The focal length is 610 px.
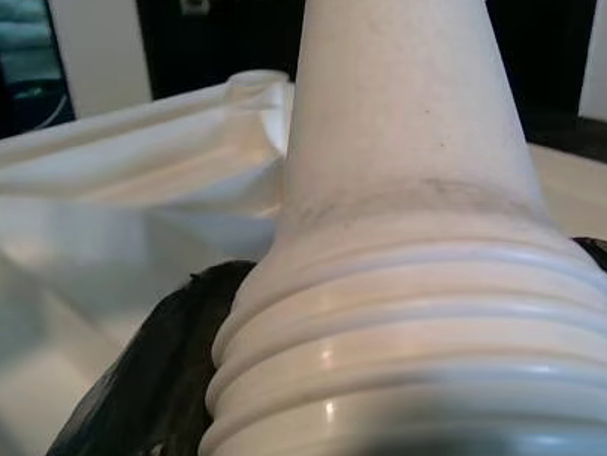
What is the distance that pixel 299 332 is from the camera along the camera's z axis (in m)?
0.058

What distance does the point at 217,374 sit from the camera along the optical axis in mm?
65

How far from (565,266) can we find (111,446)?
0.162 feet

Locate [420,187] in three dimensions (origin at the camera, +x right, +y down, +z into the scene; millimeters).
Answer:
(13, -4, 65)

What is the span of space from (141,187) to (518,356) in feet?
1.264

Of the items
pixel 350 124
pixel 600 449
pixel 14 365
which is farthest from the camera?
pixel 14 365

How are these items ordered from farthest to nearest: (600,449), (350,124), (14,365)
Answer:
1. (14,365)
2. (350,124)
3. (600,449)

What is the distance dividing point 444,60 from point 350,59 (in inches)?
0.50

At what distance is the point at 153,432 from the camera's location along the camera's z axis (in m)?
0.063

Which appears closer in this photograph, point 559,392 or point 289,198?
point 559,392

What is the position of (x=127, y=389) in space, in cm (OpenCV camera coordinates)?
(-1.9, 1.7, 6.7)

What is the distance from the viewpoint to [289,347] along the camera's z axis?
2.33 inches

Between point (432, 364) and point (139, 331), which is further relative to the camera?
point (139, 331)

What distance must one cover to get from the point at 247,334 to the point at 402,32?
0.150 feet

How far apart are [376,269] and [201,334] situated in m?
0.025

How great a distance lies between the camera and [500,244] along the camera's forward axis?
59 millimetres

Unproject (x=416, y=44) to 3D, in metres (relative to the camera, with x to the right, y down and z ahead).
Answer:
(0.015, -0.025, 0.079)

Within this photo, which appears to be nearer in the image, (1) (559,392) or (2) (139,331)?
(1) (559,392)

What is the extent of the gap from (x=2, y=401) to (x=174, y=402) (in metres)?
0.192

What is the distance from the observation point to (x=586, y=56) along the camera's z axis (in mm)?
545

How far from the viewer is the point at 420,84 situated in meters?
0.075

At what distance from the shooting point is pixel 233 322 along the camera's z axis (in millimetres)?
67

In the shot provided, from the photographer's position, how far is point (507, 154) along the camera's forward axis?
73 mm
